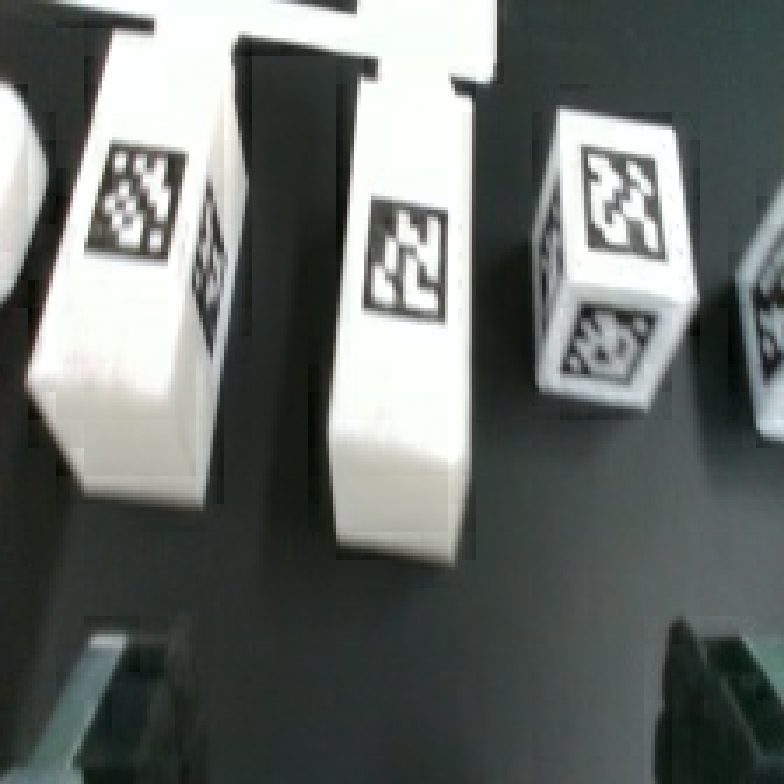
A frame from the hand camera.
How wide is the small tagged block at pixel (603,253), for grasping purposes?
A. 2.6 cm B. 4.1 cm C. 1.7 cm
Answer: B.
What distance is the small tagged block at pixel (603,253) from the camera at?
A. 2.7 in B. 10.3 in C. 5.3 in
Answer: C.
